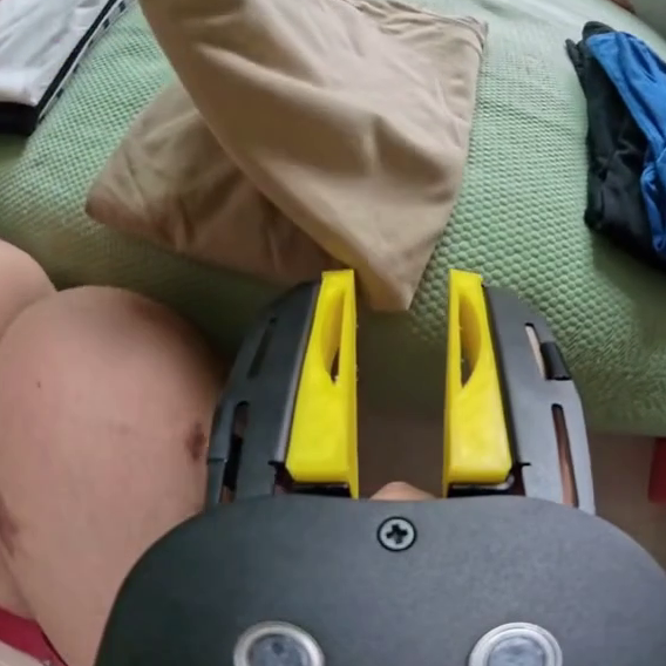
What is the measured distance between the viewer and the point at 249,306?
0.713 feet

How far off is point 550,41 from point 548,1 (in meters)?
0.337

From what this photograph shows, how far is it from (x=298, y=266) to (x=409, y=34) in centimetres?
28.9

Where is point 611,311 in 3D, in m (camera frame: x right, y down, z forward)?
(0.212, -0.010, 0.191)

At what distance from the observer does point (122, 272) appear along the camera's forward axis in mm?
226

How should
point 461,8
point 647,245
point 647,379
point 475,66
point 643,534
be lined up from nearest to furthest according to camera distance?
point 647,245 < point 647,379 < point 475,66 < point 461,8 < point 643,534

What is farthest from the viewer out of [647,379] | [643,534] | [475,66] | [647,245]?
[643,534]

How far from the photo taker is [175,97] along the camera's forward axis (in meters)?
0.217

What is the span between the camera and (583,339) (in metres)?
0.197

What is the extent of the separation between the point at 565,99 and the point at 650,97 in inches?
4.30

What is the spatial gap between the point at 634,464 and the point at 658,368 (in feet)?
2.568

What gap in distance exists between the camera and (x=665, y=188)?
14.4cm

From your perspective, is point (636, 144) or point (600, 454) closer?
point (636, 144)

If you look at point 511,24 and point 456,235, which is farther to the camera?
point 511,24

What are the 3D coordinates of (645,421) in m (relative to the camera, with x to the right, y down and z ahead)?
(0.293, 0.102, 0.217)

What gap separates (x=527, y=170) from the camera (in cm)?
21.8

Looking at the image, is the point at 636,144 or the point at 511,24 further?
the point at 511,24

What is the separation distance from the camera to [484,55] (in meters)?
0.259

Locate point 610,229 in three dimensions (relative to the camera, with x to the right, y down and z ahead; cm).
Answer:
(20.6, -7.3, 17.7)

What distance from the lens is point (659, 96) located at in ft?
0.492

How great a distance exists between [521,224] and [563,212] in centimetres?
4.8

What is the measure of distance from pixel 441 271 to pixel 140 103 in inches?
11.93

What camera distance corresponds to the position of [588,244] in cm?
19.8
